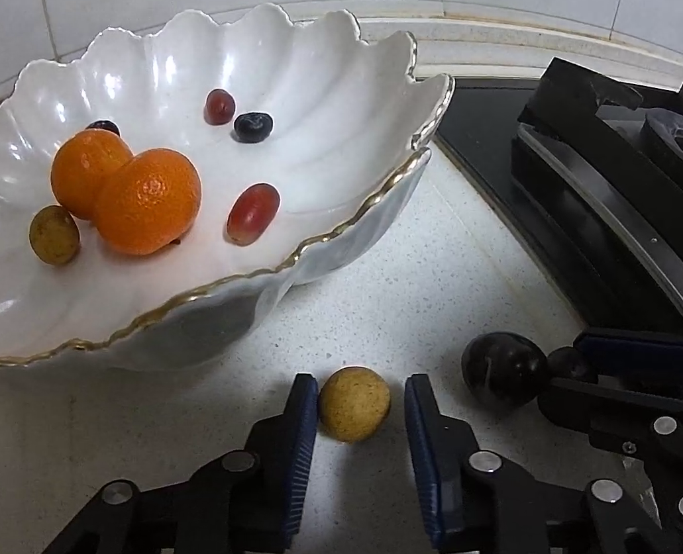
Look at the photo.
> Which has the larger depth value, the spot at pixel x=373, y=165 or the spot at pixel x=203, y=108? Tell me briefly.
Looks like the spot at pixel x=203, y=108.
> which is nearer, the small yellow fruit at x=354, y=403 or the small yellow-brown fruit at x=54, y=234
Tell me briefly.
Should be the small yellow fruit.
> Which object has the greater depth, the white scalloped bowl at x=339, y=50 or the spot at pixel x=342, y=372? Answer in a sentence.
The white scalloped bowl at x=339, y=50 sits farther back.
